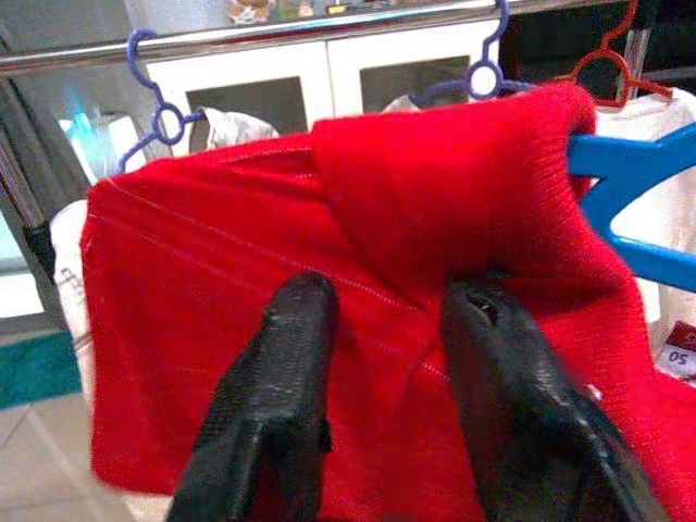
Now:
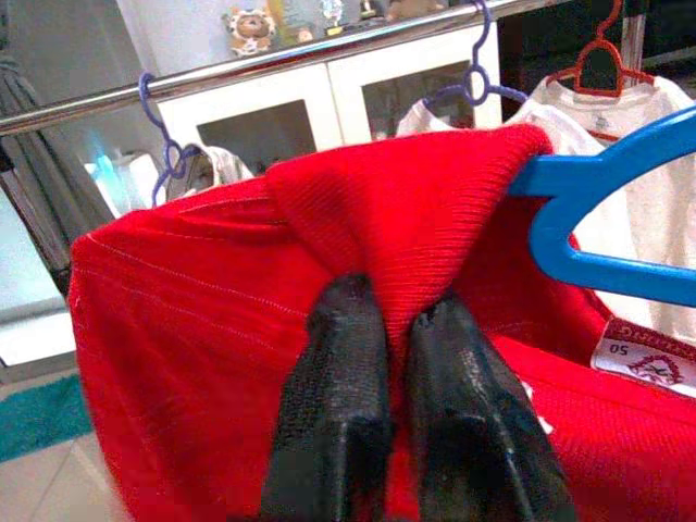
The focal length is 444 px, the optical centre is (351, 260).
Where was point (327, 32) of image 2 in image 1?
[329, 10]
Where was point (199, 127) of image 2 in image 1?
[189, 94]
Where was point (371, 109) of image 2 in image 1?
[366, 94]
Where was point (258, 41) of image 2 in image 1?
[256, 11]
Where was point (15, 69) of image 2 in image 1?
out of view
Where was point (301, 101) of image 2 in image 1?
[297, 78]
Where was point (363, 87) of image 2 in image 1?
[362, 71]
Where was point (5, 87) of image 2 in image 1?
out of view
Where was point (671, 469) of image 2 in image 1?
out of view
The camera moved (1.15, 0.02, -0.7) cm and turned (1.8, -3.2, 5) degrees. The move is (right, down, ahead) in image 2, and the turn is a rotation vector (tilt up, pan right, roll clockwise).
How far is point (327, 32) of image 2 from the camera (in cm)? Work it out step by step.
Same point in image 1: (329, 10)
Lens distortion: small
With the camera's turn undone = (329, 10) rotated by (-1.8, 3.2, -5) degrees = (333, 30)
Disparity in x = 333 - 327 = 6 px, too small to triangulate
Estimated depth ≈ 108.4 cm
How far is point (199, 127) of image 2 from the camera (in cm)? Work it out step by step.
Same point in image 1: (189, 94)
Lens distortion: small
With the camera's turn undone = (189, 94) rotated by (-1.8, 3.2, -5) degrees = (205, 126)
Disparity in x = 205 - 199 = 6 px, too small to triangulate
Estimated depth ≈ 89.8 cm
